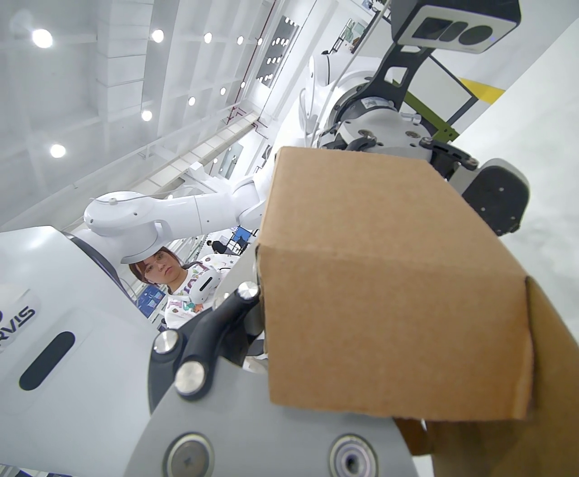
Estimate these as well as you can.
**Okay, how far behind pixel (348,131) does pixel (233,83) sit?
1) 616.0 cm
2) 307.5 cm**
1

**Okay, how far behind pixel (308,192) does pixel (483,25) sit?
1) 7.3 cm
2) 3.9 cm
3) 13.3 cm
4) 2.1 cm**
4

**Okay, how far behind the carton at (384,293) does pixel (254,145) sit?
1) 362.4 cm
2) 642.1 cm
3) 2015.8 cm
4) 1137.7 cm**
2

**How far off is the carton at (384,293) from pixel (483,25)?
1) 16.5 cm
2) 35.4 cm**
1

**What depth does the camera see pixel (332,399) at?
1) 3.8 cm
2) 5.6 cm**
2

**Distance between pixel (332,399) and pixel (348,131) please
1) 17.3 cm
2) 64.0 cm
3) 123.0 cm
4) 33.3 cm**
1

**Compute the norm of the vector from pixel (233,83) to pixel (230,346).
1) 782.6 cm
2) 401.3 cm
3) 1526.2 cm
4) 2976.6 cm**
1

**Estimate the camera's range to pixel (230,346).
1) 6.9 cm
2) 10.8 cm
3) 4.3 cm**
1

